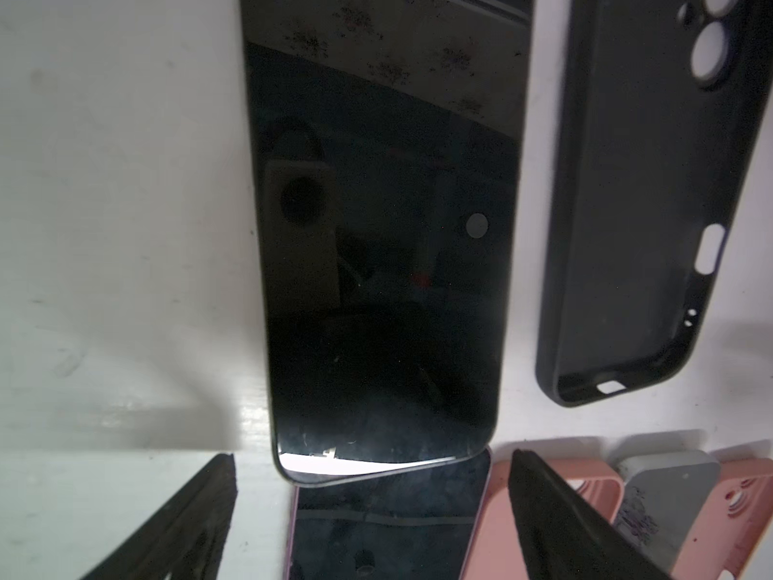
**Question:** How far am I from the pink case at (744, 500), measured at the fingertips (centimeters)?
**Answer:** 27.9 centimetres.

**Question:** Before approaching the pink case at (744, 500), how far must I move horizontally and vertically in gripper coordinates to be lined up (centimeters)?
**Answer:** 24.0 centimetres to the right; 12.4 centimetres down.

